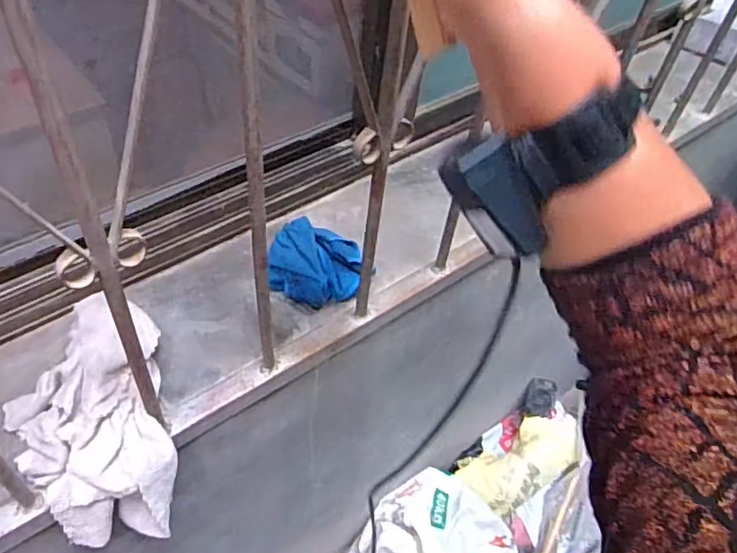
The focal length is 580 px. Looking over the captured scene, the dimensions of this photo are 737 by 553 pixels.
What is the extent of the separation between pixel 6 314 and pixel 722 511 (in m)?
0.657

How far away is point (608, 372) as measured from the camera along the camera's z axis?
34.7 cm

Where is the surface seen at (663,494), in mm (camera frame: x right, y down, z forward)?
(128, 96, 262)

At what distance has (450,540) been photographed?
45.39 inches

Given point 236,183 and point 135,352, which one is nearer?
point 135,352

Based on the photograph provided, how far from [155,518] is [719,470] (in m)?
0.454

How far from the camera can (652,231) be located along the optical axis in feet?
1.013

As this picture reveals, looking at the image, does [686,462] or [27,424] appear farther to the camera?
[27,424]

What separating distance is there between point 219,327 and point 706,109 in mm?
855

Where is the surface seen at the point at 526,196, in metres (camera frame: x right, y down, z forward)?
(0.083, -0.042, 0.324)

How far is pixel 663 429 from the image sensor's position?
0.931 feet

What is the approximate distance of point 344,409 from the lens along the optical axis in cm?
76.8

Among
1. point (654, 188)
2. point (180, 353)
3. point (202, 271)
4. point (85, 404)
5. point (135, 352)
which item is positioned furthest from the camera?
point (202, 271)

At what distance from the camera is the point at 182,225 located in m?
0.702

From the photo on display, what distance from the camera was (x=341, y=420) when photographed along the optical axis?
2.579ft

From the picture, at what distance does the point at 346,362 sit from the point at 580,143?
437mm

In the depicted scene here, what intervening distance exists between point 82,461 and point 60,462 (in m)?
0.020

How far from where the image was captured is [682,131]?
0.955 meters

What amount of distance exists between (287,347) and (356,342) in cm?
8.3

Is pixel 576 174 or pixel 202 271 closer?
pixel 576 174

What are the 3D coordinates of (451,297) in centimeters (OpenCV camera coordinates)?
(10.3, 2.8, 75.7)

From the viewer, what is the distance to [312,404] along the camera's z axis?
699mm

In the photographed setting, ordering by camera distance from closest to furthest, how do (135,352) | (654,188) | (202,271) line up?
(654,188) → (135,352) → (202,271)
